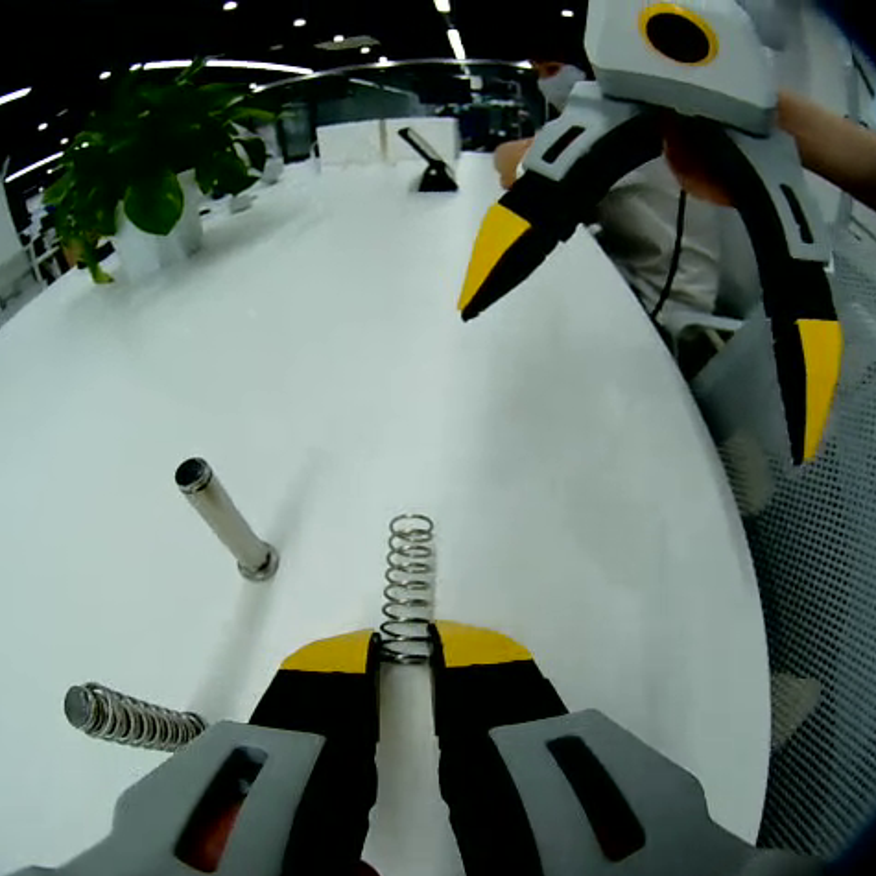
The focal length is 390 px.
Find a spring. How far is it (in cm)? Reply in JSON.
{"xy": [406, 607], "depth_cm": 13.0}
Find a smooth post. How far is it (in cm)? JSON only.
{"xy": [198, 480], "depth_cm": 10.2}
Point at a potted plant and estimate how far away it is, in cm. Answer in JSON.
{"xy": [131, 166], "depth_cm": 27.9}
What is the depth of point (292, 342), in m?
0.255
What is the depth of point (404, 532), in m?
0.150
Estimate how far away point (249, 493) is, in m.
0.171
